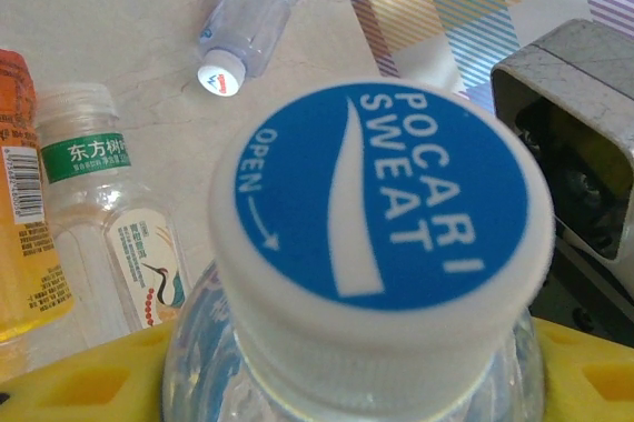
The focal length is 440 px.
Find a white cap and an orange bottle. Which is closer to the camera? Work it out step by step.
White cap: at (223, 73), depth ≈ 31.9 cm
Orange bottle: at (22, 232), depth ≈ 18.2 cm
Depths: 18.2 < 31.9
Closer: orange bottle
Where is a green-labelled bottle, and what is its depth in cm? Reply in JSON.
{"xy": [105, 210], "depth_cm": 21.6}
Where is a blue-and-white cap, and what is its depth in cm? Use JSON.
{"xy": [377, 206], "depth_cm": 5.4}
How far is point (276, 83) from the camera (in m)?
0.418
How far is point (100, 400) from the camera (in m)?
0.063
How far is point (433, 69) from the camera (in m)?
0.641
